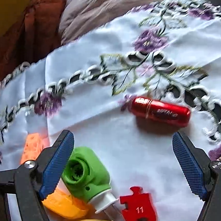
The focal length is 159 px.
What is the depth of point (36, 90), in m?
0.276
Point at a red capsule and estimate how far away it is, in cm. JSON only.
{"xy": [160, 112], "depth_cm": 17.3}
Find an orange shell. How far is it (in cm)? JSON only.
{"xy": [64, 205], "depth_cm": 12.9}
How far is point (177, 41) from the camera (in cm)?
25.3
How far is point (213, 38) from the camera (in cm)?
23.7
